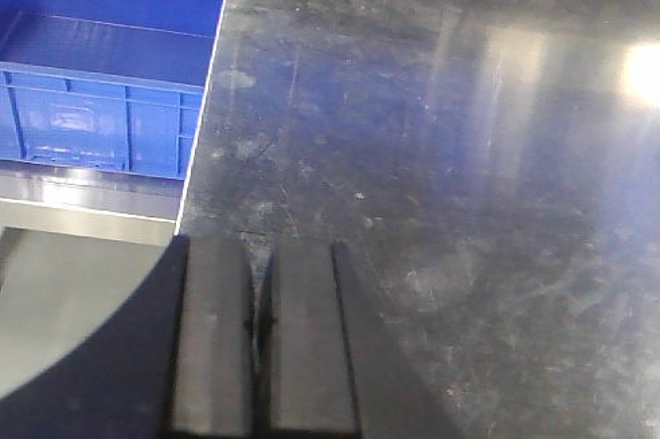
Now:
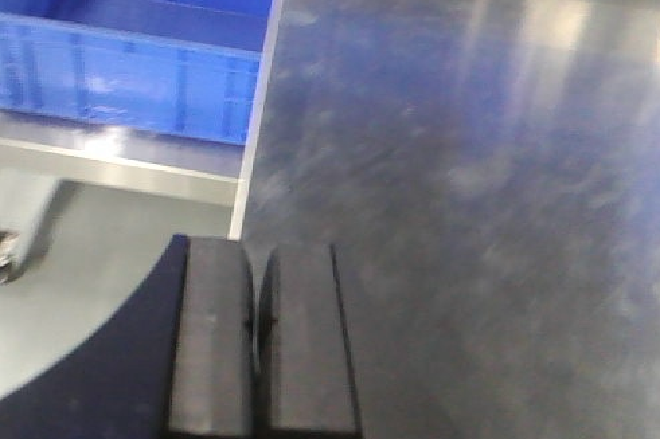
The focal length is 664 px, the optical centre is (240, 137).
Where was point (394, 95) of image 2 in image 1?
[346, 174]
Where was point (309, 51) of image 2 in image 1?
[249, 120]
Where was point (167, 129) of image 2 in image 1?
[116, 168]
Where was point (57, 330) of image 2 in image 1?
[10, 379]
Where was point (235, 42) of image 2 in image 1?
[190, 67]
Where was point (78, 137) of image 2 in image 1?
[19, 180]
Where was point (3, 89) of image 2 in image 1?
out of view
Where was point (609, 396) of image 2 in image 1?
out of view
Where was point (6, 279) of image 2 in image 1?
out of view
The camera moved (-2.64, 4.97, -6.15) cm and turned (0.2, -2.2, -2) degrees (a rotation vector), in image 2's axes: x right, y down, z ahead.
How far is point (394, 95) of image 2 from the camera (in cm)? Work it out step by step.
Same point in image 1: (346, 174)
Lens distortion: small
With the camera's turn undone = (346, 174) rotated by (-0.2, 2.2, 2) degrees = (371, 181)
Parallax in y = 181 - 95 = 86 px
Pixels from centre = 181 - 137 = 44 px
Depth = (focal length * move down - pixels from centre * move ahead) / parallax = (664 * 4.97 - 44 * (-6.15)) / 86 = (3300.08 - (-270.6)) / 86 = 3570.68 / 86 = 41.5 cm
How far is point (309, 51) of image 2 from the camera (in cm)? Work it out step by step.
Same point in image 1: (249, 120)
Lens distortion: small
With the camera's turn undone = (249, 120) rotated by (-0.2, 2.2, 2) degrees = (275, 123)
Parallax in y = 123 - 51 = 72 px
Pixels from centre = 123 - 137 = -14 px
Depth = (focal length * move down - pixels from centre * move ahead) / parallax = (664 * 4.97 - (-14) * (-6.15)) / 72 = (3300.08 - 86.1) / 72 = 3213.98 / 72 = 44.6 cm
